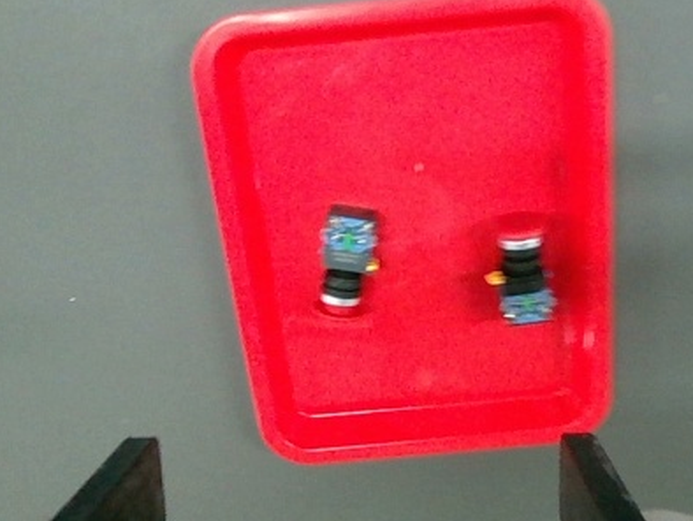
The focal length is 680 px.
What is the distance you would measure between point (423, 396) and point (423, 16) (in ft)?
0.95

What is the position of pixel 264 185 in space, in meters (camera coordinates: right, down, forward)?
(-0.057, -0.054, 0.489)

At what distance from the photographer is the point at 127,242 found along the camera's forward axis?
514mm

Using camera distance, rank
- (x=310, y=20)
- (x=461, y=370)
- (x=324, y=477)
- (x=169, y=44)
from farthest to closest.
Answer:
1. (x=324, y=477)
2. (x=461, y=370)
3. (x=169, y=44)
4. (x=310, y=20)

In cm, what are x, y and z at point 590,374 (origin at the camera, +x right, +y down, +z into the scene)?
(18.4, 8.6, 50.7)

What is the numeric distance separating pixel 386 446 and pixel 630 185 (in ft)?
0.89

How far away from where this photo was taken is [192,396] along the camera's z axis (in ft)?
1.83

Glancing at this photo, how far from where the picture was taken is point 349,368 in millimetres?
539

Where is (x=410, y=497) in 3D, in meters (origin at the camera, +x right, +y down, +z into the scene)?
(0.055, 0.198, 0.581)

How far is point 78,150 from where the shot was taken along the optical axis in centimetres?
49.0

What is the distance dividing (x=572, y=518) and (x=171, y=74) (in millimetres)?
407

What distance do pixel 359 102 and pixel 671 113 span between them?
0.22m

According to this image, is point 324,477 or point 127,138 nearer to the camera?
point 127,138

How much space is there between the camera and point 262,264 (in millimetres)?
504

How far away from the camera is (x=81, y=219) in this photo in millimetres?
509

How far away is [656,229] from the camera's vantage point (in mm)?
480

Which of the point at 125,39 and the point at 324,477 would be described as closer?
the point at 125,39

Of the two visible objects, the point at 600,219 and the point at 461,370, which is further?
the point at 461,370

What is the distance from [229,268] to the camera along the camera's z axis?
1.604 ft

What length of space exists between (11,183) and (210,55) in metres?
0.18

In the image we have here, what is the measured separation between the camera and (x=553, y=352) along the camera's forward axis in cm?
52.0

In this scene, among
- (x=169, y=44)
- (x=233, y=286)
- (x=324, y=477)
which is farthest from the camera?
(x=324, y=477)

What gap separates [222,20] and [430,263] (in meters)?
0.22
